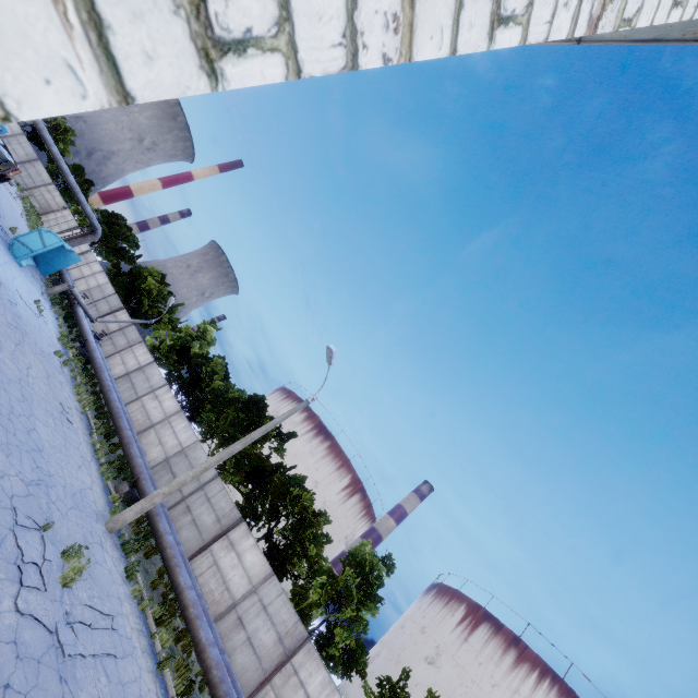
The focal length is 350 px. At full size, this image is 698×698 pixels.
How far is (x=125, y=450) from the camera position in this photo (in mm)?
16703

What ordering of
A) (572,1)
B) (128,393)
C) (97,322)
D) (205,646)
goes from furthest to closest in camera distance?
(97,322), (128,393), (205,646), (572,1)

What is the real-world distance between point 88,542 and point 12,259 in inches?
789

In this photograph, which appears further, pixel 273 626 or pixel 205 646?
pixel 273 626

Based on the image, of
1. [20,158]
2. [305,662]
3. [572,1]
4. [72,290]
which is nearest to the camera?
[572,1]

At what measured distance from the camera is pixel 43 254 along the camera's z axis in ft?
86.2

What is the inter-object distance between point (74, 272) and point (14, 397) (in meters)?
31.7

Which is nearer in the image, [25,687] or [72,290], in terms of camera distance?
[25,687]

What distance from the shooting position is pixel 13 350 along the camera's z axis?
13273mm

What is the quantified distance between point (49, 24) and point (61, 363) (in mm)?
22501

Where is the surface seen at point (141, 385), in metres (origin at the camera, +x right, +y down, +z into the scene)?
(-14.21, 2.50, 23.88)

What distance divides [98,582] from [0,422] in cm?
519

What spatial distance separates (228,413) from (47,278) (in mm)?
17924

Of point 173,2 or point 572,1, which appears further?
point 572,1

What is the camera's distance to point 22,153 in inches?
1731

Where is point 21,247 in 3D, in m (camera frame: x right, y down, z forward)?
(-20.23, -6.30, 21.55)

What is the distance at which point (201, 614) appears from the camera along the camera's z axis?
12.0 metres

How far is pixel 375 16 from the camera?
1165mm

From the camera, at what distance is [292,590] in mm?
15711

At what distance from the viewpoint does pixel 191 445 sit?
2006cm

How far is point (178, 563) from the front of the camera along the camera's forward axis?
1311 cm

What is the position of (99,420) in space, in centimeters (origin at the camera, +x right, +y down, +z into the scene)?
(-1259, 361, 1762)

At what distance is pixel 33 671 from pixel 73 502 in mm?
5922
